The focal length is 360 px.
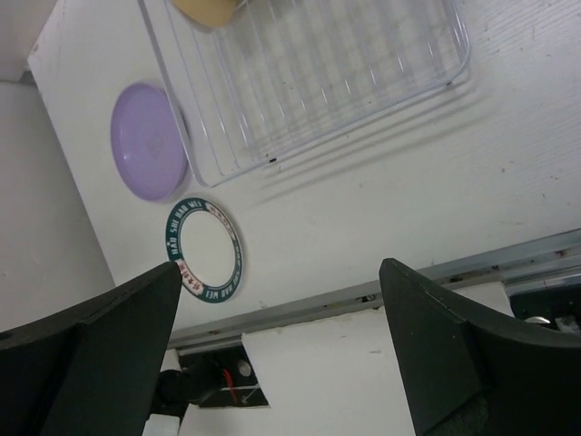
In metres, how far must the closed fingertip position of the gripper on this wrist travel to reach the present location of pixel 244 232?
0.406

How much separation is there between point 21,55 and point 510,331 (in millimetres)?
1069

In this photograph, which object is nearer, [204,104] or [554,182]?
[554,182]

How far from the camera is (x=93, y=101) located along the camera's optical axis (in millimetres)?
696

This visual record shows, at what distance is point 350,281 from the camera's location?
467mm

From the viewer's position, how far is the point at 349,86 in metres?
0.413

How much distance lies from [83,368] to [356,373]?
0.463 meters

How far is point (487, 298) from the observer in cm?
37.5

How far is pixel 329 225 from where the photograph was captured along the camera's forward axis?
1.531ft

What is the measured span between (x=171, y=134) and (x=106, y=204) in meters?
0.270

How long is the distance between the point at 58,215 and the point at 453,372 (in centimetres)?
96.7

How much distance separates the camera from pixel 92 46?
2.169ft

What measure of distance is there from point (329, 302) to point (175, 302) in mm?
372

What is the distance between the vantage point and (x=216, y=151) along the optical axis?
0.547 meters

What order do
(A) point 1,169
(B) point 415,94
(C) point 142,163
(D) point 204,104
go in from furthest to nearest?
(A) point 1,169 → (C) point 142,163 → (D) point 204,104 → (B) point 415,94

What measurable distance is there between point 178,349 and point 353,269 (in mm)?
448

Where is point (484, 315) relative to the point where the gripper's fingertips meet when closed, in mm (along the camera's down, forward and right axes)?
(3, -65, 51)

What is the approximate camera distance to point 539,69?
0.315 metres

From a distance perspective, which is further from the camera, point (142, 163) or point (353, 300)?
point (142, 163)

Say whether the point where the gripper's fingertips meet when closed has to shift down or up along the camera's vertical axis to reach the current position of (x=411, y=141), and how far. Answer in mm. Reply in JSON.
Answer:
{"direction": "up", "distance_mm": 105}

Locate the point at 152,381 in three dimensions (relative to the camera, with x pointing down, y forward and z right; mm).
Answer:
(53, 119, -46)

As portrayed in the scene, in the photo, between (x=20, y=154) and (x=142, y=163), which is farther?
(x=20, y=154)

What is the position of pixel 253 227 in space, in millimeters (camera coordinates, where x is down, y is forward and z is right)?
(10, 538, -58)

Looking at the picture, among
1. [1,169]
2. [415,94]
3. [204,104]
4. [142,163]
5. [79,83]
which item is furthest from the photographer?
[1,169]

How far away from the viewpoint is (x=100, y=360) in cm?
8.7

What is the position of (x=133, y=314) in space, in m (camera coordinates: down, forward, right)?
(0.028, 0.105, -0.047)

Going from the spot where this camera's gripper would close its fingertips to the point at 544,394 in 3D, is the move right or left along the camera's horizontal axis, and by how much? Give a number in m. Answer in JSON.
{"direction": "right", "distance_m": 0.044}
